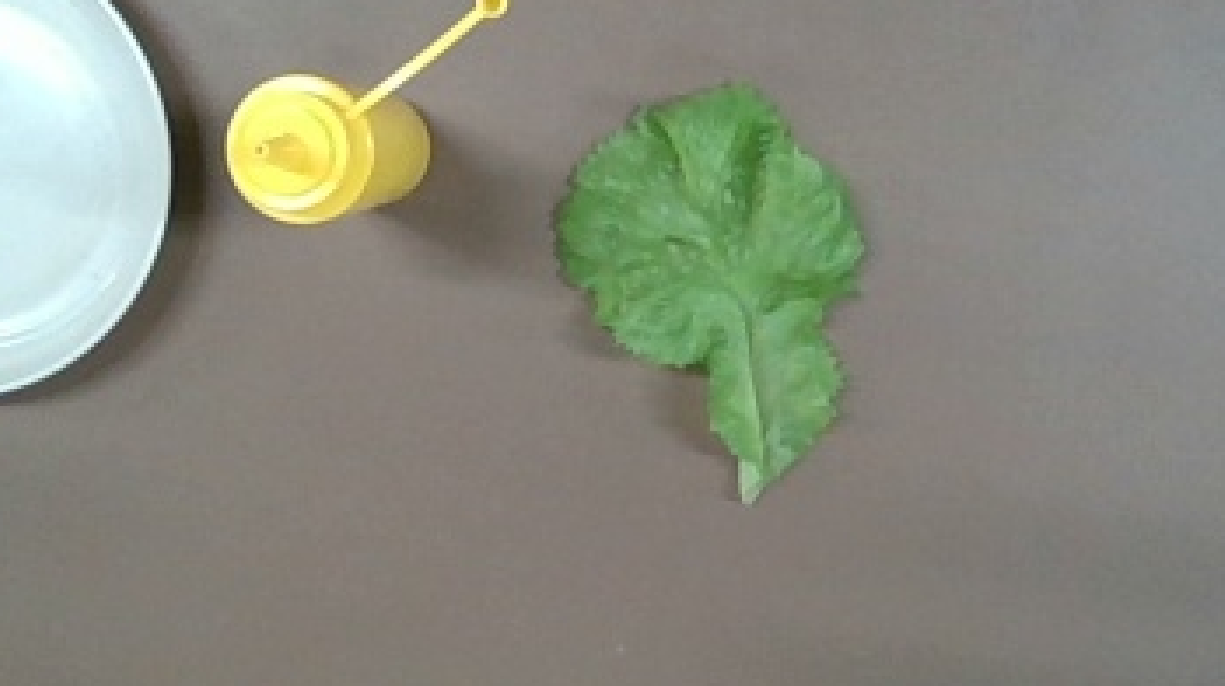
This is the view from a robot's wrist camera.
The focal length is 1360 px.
the leaf at pixel (705,236) width across: 14.2 cm
the leaf at pixel (705,236) z distance from camera: 55.1 cm
